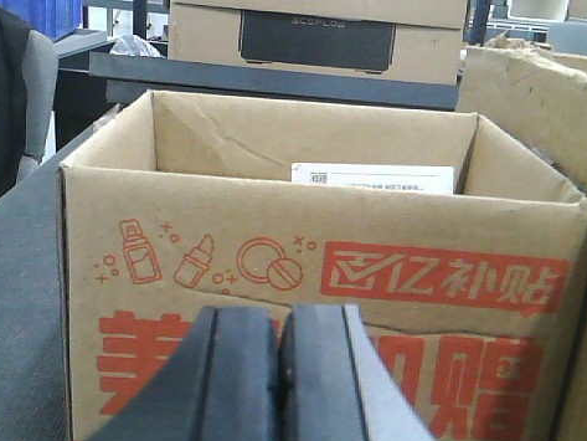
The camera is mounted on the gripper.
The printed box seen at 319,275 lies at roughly two hundred forty millimetres from the camera.
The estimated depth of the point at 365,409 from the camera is seventy-nine millimetres.
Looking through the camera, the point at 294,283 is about two hundred forty-four millimetres away.
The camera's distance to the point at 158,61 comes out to eight hundred fifty-five millimetres.
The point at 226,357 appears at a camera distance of eighty-seven millimetres.
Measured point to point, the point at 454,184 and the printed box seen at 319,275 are one hundred sixty-five millimetres apart.
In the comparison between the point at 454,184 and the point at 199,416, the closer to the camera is the point at 199,416.
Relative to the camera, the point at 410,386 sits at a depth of two hundred sixty-one millimetres.
